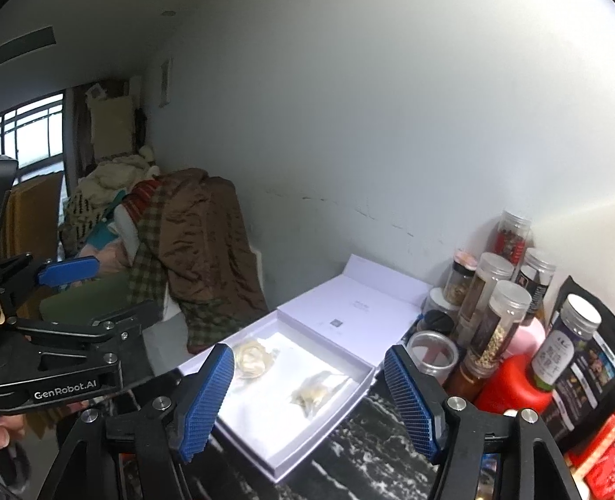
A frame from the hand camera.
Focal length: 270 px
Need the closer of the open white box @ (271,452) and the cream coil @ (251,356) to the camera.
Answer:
the open white box
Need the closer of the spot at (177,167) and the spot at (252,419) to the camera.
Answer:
the spot at (252,419)
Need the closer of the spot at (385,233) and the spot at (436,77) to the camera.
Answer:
the spot at (436,77)
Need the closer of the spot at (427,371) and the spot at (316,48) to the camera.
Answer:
the spot at (427,371)
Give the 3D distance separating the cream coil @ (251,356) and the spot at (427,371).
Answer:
0.283 metres
